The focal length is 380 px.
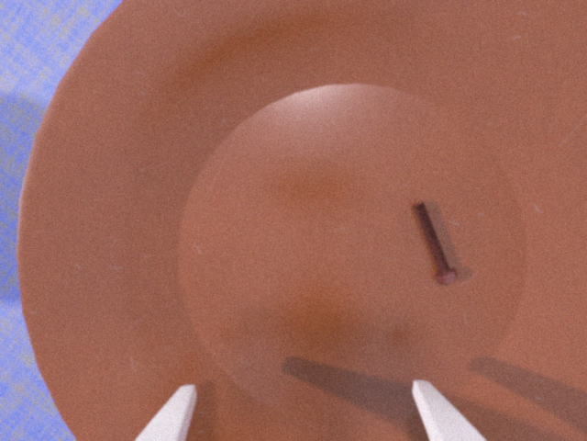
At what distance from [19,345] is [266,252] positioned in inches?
4.12

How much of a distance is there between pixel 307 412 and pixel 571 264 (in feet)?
0.34

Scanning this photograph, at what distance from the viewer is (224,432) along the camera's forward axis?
13.7cm

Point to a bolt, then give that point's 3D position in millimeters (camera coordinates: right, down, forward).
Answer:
(435,246), at (48, 9, 128)

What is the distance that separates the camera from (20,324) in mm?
147

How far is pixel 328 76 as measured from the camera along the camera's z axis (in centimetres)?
12.9

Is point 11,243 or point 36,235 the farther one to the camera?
point 11,243

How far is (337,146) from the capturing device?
0.13 meters

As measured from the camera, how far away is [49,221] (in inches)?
4.83

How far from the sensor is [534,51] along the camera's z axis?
116mm

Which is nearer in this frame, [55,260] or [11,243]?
[55,260]

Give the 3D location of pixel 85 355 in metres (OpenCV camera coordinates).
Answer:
(-0.070, 0.045, 0.128)

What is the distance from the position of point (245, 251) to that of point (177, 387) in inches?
2.14

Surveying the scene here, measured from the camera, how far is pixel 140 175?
13.0cm

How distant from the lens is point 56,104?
4.60 inches

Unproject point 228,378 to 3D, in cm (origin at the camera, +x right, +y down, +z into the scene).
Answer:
(-2.4, 5.8, 14.1)

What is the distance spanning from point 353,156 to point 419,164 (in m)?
0.02

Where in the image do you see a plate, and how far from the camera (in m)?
[302, 224], 0.134 m
